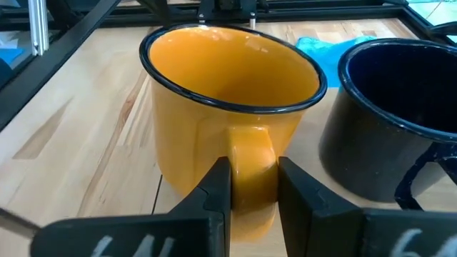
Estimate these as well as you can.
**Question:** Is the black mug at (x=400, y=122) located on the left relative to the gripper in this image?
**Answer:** No

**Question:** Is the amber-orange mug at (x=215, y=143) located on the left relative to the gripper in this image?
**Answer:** Yes

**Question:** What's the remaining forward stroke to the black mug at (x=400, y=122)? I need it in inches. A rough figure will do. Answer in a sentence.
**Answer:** Looking down the gripper's axis, the fingertips are behind the black mug at (x=400, y=122) by 1 inch.

